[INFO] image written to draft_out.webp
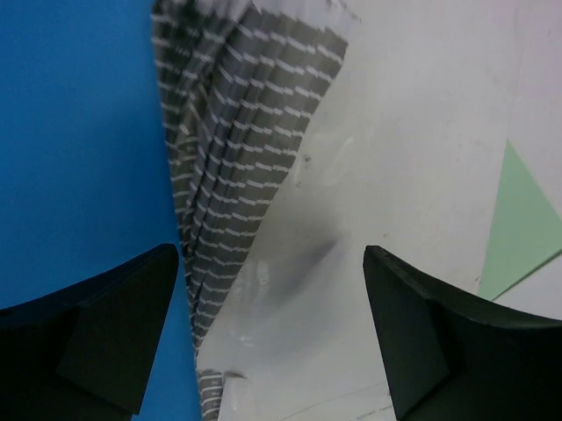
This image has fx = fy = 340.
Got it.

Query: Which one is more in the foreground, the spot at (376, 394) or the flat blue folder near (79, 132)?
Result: The flat blue folder near (79, 132)
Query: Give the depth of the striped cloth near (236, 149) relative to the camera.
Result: 12 centimetres
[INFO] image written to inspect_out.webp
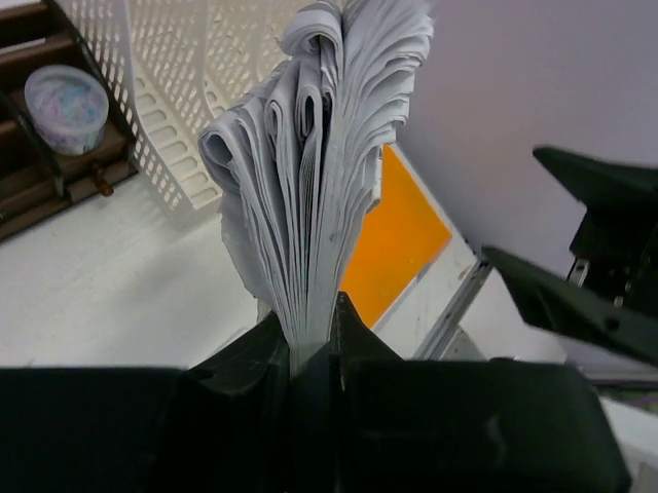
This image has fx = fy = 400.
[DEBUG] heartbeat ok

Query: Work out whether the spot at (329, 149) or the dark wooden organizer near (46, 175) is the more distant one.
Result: The dark wooden organizer near (46, 175)
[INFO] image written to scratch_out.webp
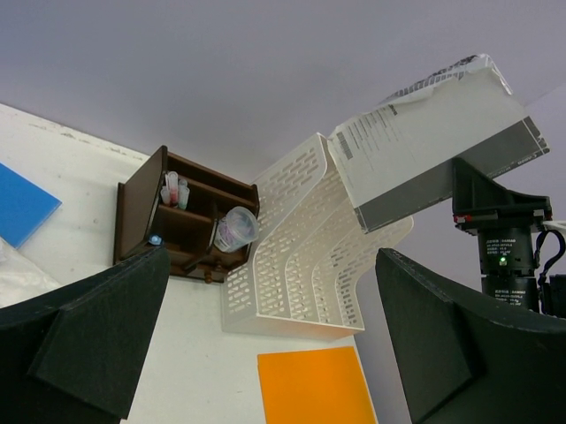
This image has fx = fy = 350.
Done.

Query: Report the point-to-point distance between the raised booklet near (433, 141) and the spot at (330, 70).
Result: 21 centimetres
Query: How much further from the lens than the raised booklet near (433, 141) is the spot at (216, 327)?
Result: 11 centimetres
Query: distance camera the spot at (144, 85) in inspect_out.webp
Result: 51 centimetres
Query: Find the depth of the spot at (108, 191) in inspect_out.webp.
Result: 43 centimetres
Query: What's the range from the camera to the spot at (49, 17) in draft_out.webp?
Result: 13 centimetres
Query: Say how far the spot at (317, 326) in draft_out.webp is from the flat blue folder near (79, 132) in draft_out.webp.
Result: 15 centimetres
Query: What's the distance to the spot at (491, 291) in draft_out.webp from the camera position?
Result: 24 centimetres
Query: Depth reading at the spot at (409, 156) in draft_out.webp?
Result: 18 centimetres
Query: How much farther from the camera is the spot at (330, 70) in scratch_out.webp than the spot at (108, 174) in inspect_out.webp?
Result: 15 centimetres
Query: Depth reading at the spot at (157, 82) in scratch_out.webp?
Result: 52 centimetres
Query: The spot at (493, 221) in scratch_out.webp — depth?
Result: 40 centimetres
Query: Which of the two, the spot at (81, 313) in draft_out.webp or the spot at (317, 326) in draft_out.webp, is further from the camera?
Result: The spot at (317, 326) in draft_out.webp
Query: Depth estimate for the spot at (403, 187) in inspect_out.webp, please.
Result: 71 centimetres
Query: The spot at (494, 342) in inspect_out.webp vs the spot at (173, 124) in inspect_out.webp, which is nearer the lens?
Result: The spot at (173, 124) in inspect_out.webp
